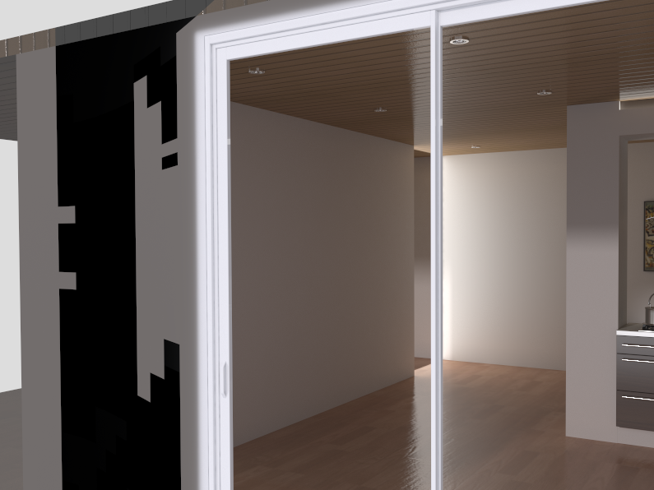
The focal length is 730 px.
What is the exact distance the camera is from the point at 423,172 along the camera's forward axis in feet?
32.1

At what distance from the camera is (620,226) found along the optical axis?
229 inches

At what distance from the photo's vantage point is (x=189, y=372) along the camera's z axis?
3520 millimetres

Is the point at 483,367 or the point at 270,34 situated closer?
the point at 270,34

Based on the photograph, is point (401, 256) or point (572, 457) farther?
point (401, 256)

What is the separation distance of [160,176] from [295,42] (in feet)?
3.16

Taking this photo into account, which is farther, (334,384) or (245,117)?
(334,384)

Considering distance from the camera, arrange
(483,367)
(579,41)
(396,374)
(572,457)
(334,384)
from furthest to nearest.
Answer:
(483,367) > (396,374) > (334,384) > (572,457) > (579,41)

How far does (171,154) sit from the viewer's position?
140 inches

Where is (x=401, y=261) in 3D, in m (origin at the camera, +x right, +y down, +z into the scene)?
(0.85, 0.18, 8.27)

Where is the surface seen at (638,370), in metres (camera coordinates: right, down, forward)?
(2.40, 0.97, 5.60)

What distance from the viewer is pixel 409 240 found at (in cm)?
844

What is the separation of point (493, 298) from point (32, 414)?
21.0 ft

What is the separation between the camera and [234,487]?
478 centimetres

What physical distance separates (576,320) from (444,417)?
1.52m

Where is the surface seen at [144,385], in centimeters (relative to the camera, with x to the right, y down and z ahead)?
(-92, 71, 368)

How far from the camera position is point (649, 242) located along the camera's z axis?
8327 millimetres

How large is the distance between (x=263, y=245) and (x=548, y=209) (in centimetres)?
437

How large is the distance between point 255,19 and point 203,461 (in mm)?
2079

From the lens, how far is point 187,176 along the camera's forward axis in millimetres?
3509

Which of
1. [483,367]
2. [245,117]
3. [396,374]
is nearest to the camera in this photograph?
[245,117]

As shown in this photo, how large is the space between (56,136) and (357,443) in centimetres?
330

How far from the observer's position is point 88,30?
3.85m
